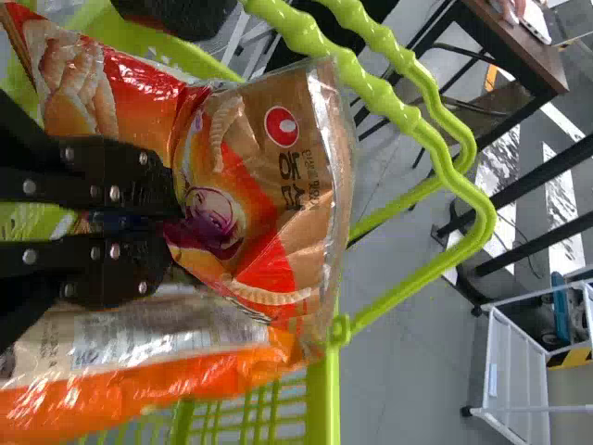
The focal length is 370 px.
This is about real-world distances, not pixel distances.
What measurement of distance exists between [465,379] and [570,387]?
0.504 metres

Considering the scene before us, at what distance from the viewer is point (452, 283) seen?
1.847 metres

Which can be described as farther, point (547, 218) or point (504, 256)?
point (547, 218)

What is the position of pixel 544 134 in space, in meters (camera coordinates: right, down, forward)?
(2.528, -0.889, 3.754)

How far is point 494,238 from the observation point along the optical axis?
225.1 cm

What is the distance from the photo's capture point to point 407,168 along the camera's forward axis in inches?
85.40

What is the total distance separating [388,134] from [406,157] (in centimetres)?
18.4

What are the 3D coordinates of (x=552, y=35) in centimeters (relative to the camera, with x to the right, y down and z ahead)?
(73.1, -53.7, 104.9)

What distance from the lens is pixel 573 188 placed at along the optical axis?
338.7 centimetres

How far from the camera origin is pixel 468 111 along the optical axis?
4.985 feet

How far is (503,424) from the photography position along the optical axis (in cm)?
141.9

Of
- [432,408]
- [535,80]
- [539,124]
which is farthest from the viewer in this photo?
[539,124]

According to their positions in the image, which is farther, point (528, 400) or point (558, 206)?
point (558, 206)

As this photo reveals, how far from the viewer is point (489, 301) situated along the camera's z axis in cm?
188.7

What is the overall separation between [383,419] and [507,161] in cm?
247.4

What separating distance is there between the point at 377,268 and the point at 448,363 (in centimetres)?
50.3

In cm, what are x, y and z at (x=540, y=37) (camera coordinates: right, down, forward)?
(65.2, -49.8, 98.2)

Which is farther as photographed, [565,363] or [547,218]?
[547,218]

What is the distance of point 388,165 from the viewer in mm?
2090

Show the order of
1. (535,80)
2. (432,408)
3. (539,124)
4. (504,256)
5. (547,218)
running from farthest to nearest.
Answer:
(539,124)
(547,218)
(504,256)
(432,408)
(535,80)

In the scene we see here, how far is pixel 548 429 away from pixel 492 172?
176.1cm

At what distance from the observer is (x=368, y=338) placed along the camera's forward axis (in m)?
1.425

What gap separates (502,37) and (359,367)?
1.119m
